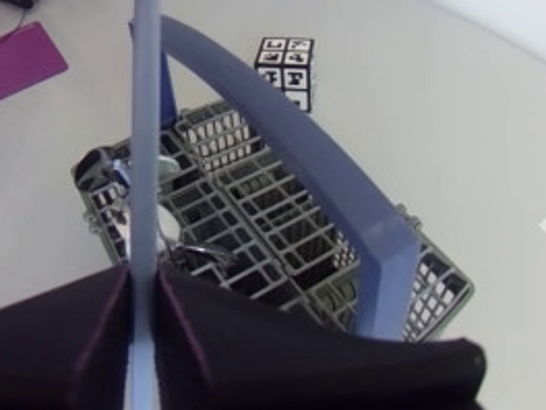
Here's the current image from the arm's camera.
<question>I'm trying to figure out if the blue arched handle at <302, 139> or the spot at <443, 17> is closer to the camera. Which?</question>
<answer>the blue arched handle at <302, 139></answer>
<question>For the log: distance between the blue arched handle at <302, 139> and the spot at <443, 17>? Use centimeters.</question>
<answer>62.4 cm</answer>
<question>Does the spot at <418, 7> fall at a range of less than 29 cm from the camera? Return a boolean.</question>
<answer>false</answer>
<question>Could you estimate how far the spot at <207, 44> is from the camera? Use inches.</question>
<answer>7.9 in</answer>
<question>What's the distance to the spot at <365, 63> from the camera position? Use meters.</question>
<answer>0.580 m</answer>
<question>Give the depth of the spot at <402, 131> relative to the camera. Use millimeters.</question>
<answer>488 mm</answer>
